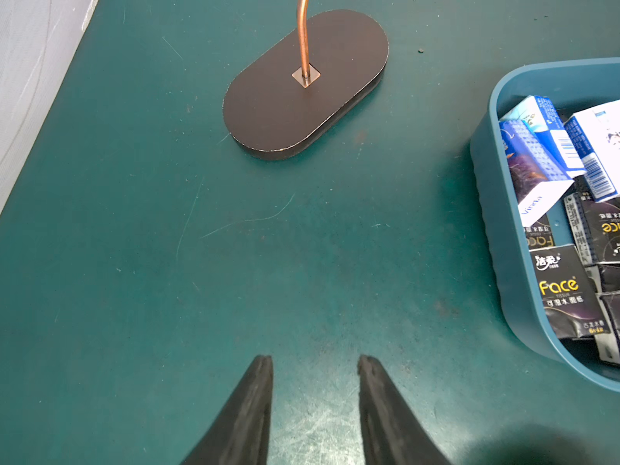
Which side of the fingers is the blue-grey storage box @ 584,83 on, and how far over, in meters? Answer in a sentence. The side-to-side move that centers the gripper on the blue-grey storage box @ 584,83 is 0.244 m to the right.
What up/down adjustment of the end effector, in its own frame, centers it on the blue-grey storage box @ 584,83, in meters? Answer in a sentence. To bring the jaws onto the blue-grey storage box @ 584,83 vertically in the wrist view, the gripper should travel 0.090 m up.
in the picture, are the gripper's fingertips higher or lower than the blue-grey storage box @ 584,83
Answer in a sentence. The gripper's fingertips are lower in the picture.
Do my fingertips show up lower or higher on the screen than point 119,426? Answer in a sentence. In the 2D image, the fingertips appear higher than point 119,426.
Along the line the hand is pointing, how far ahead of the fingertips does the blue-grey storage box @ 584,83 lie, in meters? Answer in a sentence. Along where the gripper points, the separation between its tips and the blue-grey storage box @ 584,83 is 0.202 m.
